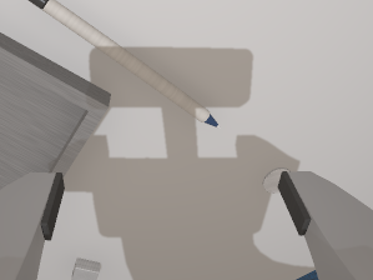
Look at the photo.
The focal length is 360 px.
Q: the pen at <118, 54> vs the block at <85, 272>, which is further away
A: the block
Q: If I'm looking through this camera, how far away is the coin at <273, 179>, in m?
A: 0.230 m
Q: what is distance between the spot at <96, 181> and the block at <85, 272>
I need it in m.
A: 0.084 m
